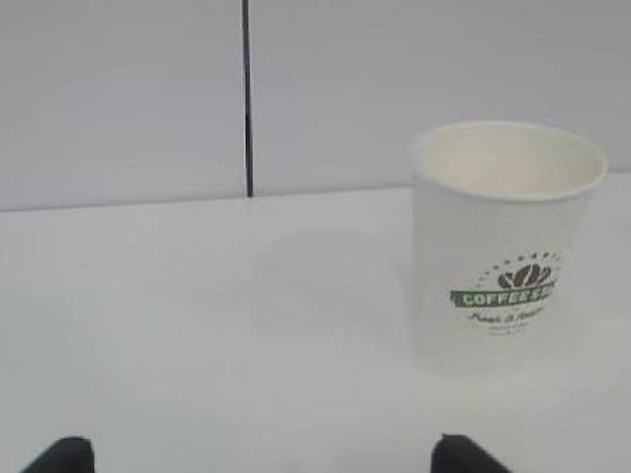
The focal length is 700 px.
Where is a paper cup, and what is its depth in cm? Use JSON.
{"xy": [506, 246], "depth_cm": 30.9}
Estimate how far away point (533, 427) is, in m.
0.343
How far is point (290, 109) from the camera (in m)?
0.525
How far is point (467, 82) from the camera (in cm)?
52.6
